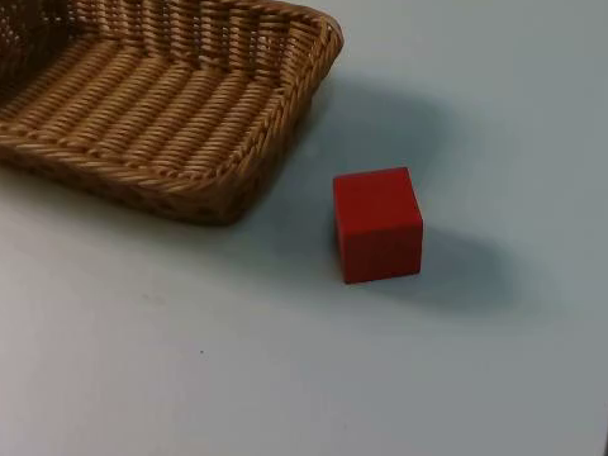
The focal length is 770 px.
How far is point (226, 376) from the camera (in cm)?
44.5
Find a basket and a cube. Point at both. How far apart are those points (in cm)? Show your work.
Basket: pixel (143, 86), depth: about 62.1 cm
Cube: pixel (378, 223), depth: about 45.7 cm
Gap across the image: about 21.7 cm
Depth gap = 62.1 - 45.7 = 16.4 cm
Distance = sqrt(gap across the image^2 + depth gap^2) = sqrt(21.7^2 + 16.4^2) = 27.2 cm
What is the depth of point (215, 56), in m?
0.627
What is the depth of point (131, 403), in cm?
43.5
